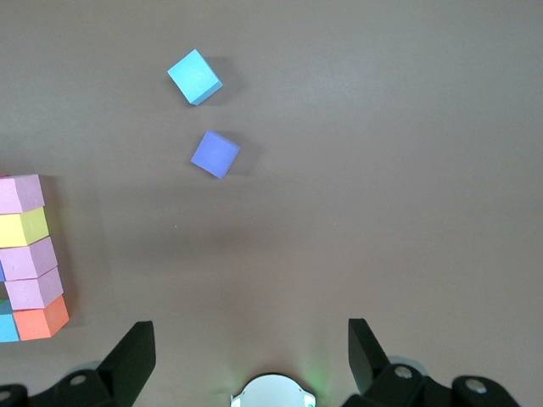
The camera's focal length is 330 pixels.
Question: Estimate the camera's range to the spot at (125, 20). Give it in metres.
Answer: 0.560 metres

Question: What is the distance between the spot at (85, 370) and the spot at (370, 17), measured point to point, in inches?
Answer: 24.7 inches

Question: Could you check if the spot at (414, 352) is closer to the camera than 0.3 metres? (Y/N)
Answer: N

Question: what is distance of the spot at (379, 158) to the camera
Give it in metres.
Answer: 0.612 metres

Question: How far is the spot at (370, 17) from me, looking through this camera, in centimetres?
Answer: 55.7 centimetres

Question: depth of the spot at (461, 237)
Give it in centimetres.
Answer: 64.7 centimetres

